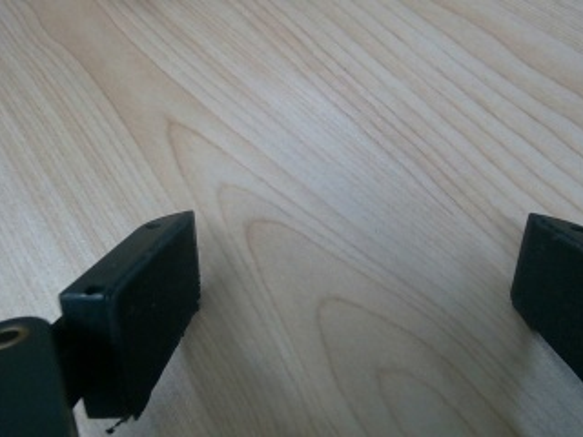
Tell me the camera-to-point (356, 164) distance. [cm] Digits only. 11.9
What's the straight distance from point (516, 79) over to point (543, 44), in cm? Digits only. 2.3
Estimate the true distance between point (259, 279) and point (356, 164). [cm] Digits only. 4.5
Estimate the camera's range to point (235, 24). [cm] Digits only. 15.2
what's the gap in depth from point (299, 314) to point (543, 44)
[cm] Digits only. 3.9
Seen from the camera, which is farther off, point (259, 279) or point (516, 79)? point (516, 79)
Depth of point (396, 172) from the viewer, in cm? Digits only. 11.7
